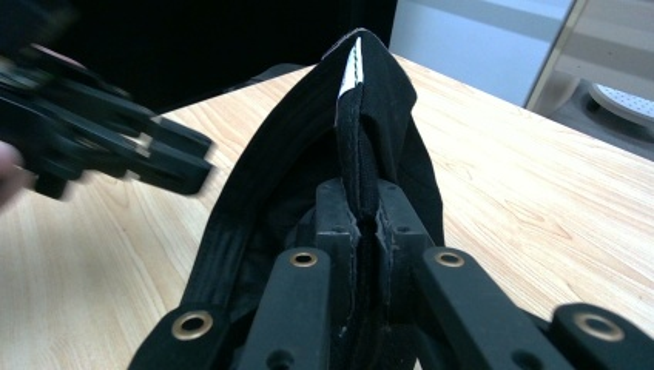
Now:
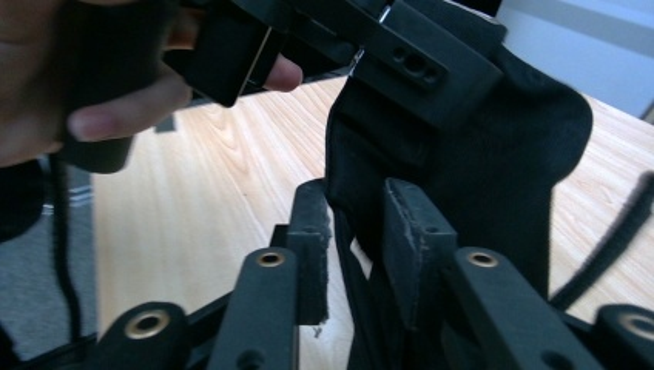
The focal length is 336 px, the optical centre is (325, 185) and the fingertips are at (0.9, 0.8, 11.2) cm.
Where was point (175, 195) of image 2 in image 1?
[45, 243]
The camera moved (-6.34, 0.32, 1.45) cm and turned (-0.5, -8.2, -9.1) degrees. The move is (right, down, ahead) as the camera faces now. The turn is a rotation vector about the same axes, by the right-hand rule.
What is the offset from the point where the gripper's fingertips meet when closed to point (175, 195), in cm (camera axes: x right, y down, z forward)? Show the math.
Match in image 1: (45, 243)
Lens distortion: small
With the camera's turn undone = (45, 243) rotated by (0.5, 8.2, 9.1) degrees = (114, 197)
Disparity in x = 114 - 175 = -61 px
Pixels from centre = 114 - 325 = -211 px
Depth = (focal length · move right - pixels from centre · move ahead) / disparity = (336 · (-6.34) - (-211) · 1.45) / (-61) = (-2130.24 - (-305.95)) / (-61) = -1824.29 / (-61) = 29.9 cm
Right of the camera = (x - centre x) · depth / focal length = (175 - 325) · 29.9 / 336 = -13.3 cm
Down from the camera = (y - centre y) · depth / focal length = (195 - 185) · 29.9 / 336 = 0.9 cm
From the fingertips = (right, down, depth) - fingertips = (-13.3, 0.9, 29.9) - (0.9, 0.8, 11.2) = (-14.2, 0.1, 18.7) cm
Between the fingers? no
